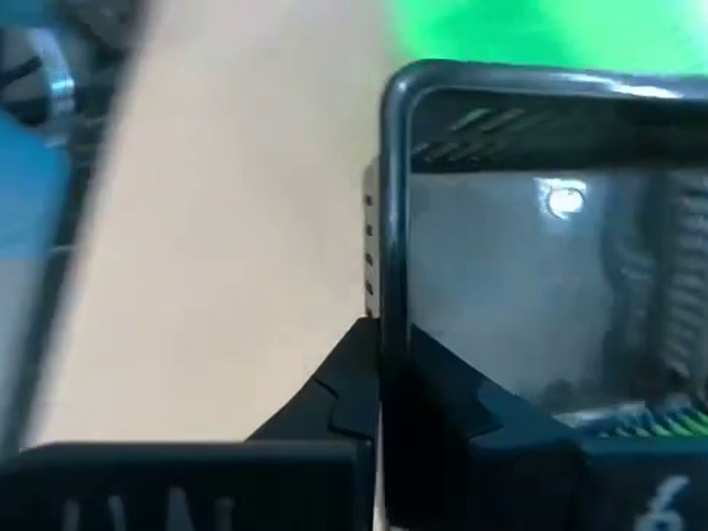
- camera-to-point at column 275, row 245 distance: 0.26 metres
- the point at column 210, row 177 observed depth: 0.26 metres
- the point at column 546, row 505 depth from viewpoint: 0.04 metres
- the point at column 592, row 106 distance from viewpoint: 0.09 metres
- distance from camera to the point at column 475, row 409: 0.07 metres
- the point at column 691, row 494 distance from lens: 0.04 metres
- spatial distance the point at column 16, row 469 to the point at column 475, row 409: 0.05 metres
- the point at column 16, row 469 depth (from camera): 0.03 metres
